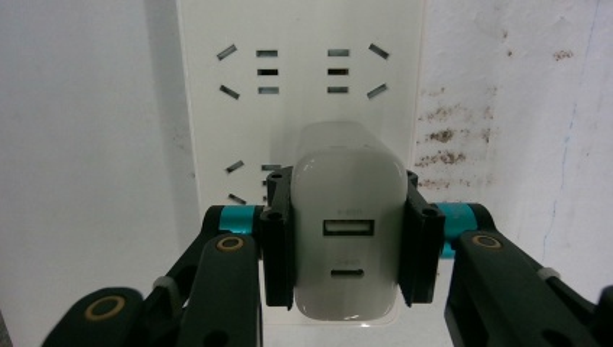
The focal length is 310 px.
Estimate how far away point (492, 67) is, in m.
0.138
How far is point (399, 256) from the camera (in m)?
0.089
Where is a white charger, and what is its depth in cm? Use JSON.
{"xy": [350, 184], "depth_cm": 8.2}
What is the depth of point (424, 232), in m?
0.078
